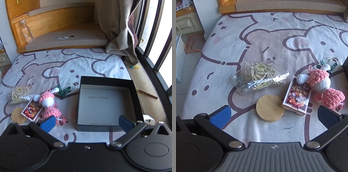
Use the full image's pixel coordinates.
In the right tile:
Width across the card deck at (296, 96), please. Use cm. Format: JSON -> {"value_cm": 5.9}
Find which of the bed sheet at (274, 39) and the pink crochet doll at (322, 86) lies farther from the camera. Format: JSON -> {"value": "bed sheet"}
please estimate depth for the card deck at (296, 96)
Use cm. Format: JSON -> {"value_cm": 30.5}
